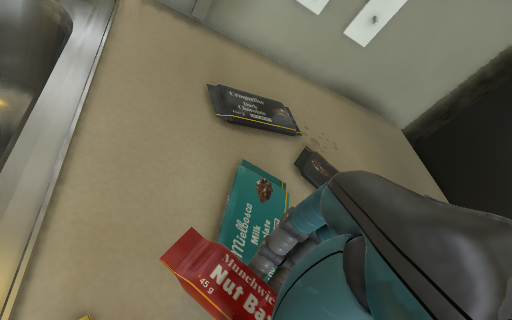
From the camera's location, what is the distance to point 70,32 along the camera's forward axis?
0.332 metres

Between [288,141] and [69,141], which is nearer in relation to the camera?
[69,141]

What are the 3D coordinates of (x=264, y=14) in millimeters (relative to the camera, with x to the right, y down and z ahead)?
(17, -283, 549)

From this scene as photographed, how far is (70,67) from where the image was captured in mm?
299

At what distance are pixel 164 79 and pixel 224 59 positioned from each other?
0.161 m

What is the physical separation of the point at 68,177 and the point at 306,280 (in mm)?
223

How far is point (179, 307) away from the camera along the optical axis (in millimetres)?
217

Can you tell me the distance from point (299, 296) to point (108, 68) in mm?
342

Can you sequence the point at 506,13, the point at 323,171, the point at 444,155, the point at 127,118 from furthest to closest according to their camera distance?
1. the point at 444,155
2. the point at 506,13
3. the point at 323,171
4. the point at 127,118

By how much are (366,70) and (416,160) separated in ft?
0.912

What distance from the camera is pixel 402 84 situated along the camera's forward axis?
2.443 feet

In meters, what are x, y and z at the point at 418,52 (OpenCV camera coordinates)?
(0.387, -0.256, 0.673)

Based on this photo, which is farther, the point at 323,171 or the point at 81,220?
the point at 323,171

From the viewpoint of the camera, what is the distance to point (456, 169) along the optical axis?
2.364 ft

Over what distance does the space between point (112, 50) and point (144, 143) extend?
15.0cm

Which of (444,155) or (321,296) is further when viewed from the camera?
(444,155)

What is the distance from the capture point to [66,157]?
0.238 m

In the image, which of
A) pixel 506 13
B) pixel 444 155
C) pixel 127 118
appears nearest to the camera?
pixel 127 118

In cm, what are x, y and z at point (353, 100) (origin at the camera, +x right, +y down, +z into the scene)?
(26.3, -16.0, 76.2)

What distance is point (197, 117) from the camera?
36.7 cm

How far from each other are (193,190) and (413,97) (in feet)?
2.415

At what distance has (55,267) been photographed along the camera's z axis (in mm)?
190

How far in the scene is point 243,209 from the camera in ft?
0.973
